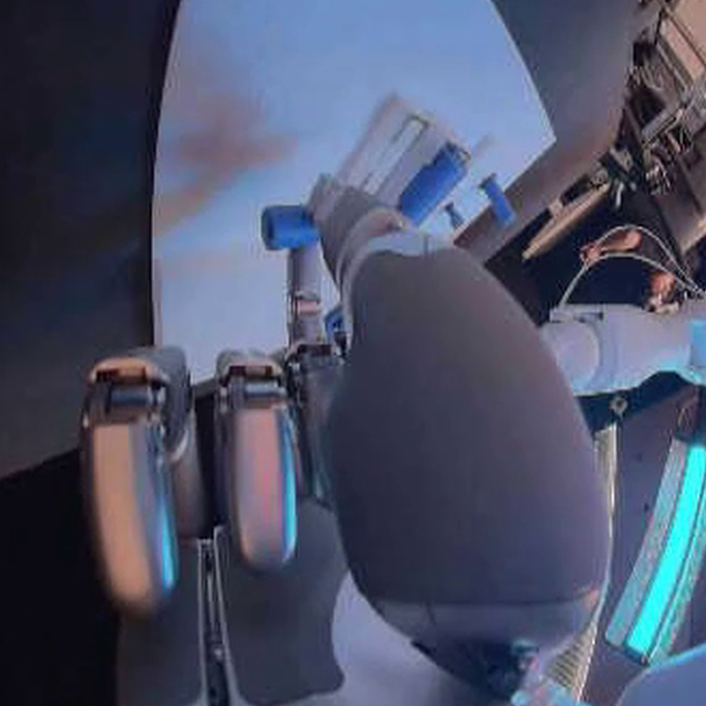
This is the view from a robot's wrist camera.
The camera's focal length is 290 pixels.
1. Tell me if point (330, 56) is beyond 70 mm from the camera.
yes
2. i need the depth for point (597, 375)
In millimeters, please. A rough figure will do.
329
3. Can you tell me which is farther away, point (413, 80) or point (238, 48)?
point (413, 80)
4. What is the direct line distance between point (238, 48) and point (167, 88)? In millimeters, please. A rough figure will do.
27
5. If I'm looking through this camera, how far away is point (167, 88)? In millimeters, please. A rough figure will do.
71
6. For this image, determine the depth of point (163, 48). In millimeters, please. A rough figure will do.
60
7. Point (251, 148) is how far from the camera? In millimeters, please. A rough figure will do.
114
